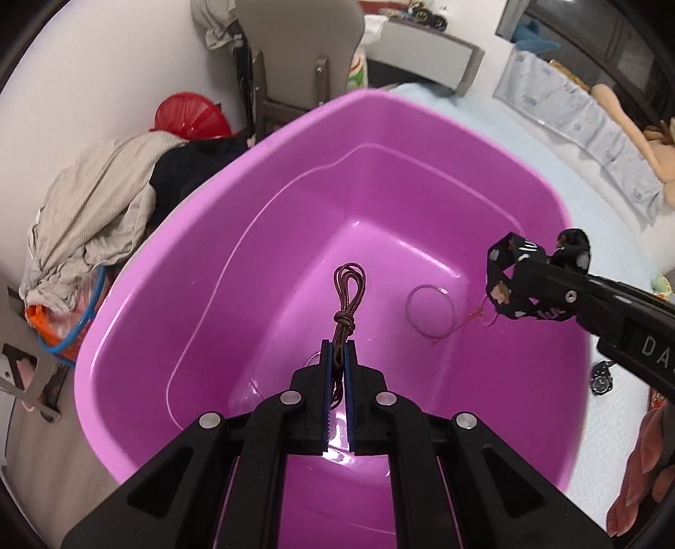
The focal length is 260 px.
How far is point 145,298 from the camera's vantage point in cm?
9.1

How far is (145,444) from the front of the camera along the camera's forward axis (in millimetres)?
91

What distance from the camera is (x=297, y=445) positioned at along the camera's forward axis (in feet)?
0.219

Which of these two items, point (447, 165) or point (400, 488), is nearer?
point (400, 488)

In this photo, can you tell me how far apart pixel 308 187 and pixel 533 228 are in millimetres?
240

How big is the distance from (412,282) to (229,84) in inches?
50.71

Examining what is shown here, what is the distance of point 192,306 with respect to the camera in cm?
12.9

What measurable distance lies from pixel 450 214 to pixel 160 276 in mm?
300

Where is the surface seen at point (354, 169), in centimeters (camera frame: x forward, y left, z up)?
(27.2, -1.8, 12.7)

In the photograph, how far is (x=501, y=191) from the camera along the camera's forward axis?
0.231 m

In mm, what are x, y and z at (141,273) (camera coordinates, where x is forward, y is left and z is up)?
(89, 86, 4)

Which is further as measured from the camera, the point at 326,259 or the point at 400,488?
the point at 326,259

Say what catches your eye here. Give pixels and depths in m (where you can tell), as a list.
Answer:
- knotted brown cord [348,296]
- thin metal ring [430,311]
- purple tub [177,237]: 0.101 m

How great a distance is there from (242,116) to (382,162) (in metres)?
1.289

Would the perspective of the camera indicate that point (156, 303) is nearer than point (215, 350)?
Yes

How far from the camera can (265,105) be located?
77.5 cm

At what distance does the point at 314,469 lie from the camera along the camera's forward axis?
0.204 metres

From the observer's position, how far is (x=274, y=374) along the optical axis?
9.69 inches
